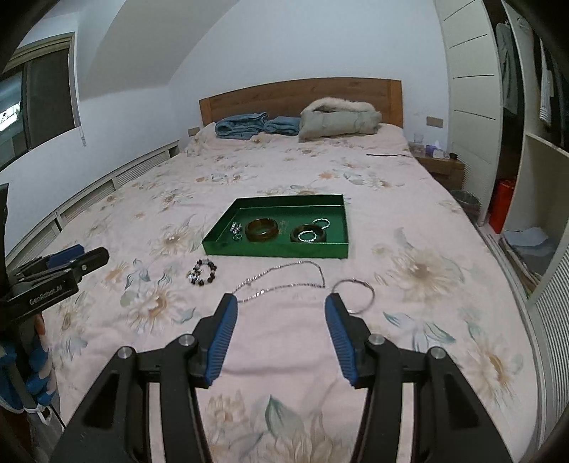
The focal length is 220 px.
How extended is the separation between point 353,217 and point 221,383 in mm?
441

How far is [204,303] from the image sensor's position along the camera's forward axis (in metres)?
0.343

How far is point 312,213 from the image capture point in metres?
0.548

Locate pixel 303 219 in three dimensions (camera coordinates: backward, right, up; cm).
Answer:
(-52.5, 5.3, 4.9)

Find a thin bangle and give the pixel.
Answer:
[356, 295]

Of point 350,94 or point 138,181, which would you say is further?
point 350,94

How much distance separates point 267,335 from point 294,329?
40mm

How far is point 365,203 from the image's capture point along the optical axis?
557mm

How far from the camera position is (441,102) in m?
1.184

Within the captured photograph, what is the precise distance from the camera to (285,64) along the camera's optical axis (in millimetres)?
1409

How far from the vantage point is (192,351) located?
7.0 centimetres

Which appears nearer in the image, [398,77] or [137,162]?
[398,77]

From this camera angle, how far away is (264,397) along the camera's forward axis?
0.211 meters

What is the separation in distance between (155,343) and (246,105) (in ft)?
6.473

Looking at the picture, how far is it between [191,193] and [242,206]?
306mm

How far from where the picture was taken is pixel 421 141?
1346 millimetres

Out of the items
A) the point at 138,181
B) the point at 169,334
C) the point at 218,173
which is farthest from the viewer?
the point at 138,181

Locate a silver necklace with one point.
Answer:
[281,281]

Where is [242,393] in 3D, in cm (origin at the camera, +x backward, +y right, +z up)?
(-21.7, -4.8, -18.8)
